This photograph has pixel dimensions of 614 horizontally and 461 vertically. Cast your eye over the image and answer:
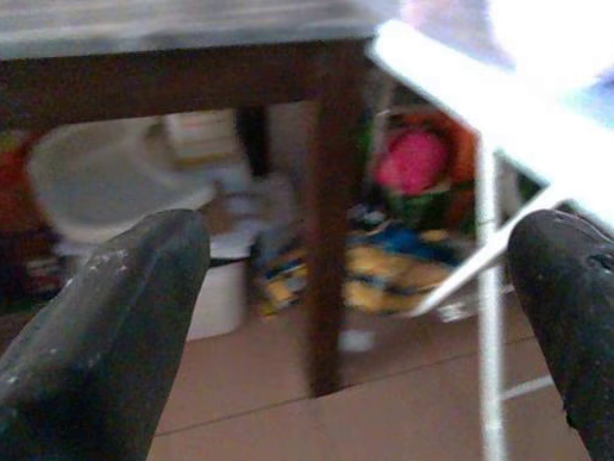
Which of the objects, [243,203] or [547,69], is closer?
[547,69]

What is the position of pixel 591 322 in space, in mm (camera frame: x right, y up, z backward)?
(42, -14, -70)

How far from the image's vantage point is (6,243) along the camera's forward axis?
3.212ft

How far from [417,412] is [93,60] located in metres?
0.761

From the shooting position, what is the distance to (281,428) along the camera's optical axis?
86.1 centimetres

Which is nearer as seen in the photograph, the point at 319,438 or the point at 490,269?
the point at 490,269

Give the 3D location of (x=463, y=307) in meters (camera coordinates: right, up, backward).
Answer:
(0.281, -0.139, -0.859)

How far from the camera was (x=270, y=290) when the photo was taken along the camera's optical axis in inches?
40.13

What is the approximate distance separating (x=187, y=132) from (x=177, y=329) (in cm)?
94.0

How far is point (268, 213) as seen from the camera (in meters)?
0.944

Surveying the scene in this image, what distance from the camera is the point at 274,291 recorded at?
101.4 centimetres

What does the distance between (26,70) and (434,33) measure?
15.03 inches

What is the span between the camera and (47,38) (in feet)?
1.412

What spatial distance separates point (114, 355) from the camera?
6.4cm

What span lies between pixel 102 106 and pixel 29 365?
48.3 centimetres

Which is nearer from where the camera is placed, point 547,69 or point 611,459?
point 611,459

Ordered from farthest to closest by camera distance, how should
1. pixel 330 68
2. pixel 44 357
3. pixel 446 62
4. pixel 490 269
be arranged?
pixel 490 269, pixel 330 68, pixel 446 62, pixel 44 357

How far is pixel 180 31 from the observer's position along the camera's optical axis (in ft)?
1.501

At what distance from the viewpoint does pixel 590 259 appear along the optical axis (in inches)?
2.95

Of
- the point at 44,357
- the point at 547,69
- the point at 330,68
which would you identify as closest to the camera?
the point at 44,357

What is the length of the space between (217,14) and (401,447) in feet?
2.392

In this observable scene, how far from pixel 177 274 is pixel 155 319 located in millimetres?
11

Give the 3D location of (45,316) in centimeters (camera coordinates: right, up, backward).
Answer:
(-3.4, -1.1, -6.6)
